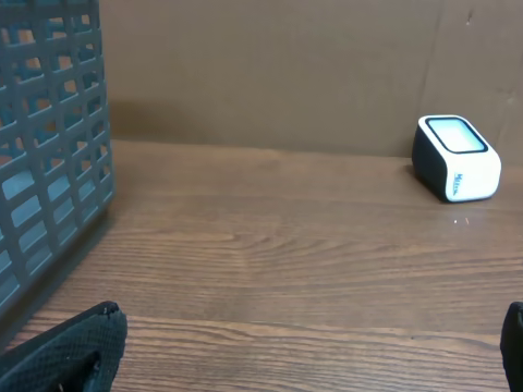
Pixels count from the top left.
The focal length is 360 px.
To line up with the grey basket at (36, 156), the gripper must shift left.
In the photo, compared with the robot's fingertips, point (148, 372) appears lower.
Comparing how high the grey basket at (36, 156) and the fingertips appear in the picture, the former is higher.
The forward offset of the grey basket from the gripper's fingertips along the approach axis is 17.0 cm.
